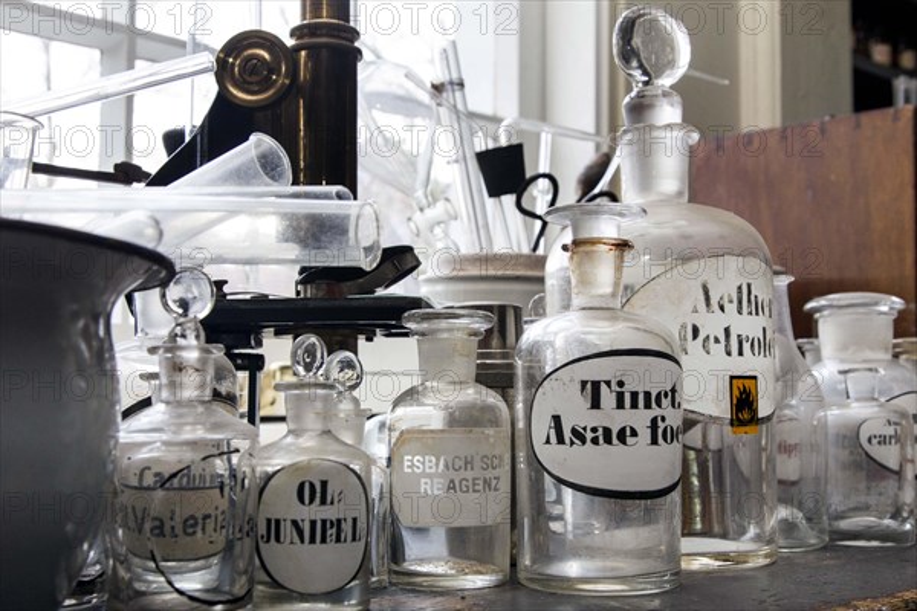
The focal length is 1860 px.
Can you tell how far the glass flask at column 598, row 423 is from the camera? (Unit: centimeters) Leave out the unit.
89.1
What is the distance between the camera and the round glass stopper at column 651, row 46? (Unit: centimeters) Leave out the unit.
104.9
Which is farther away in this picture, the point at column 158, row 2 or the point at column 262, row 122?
point at column 158, row 2
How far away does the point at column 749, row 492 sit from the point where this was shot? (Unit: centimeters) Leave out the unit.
99.6
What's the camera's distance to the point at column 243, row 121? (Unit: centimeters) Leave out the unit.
106.7
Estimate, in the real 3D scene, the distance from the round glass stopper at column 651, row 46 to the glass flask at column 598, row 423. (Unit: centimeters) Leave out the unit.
26.1
